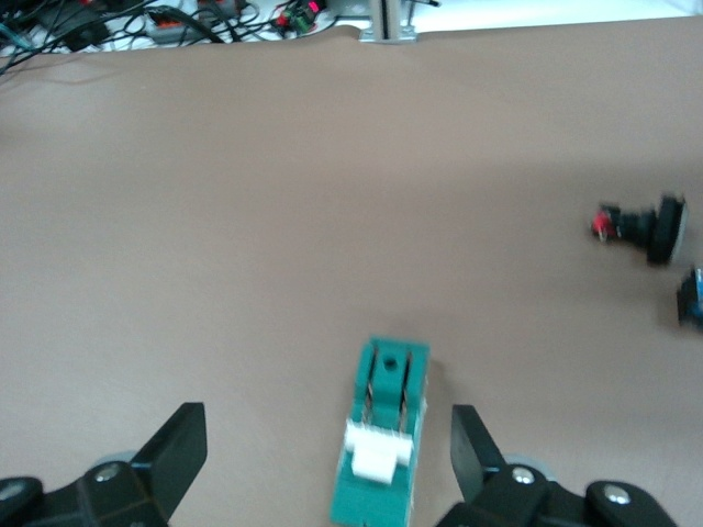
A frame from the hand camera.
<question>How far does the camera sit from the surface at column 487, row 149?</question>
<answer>45.6 centimetres, roughly.</answer>
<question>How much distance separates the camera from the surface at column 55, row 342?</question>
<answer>It's roughly 37.1 centimetres from the lens.</answer>
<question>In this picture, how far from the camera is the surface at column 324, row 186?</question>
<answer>It's about 45.2 centimetres away.</answer>
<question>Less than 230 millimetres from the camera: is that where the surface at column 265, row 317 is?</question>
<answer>No.</answer>
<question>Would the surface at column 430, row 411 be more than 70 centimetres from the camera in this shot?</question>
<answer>No.</answer>
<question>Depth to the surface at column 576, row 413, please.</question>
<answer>I'd say 28.5 centimetres.</answer>
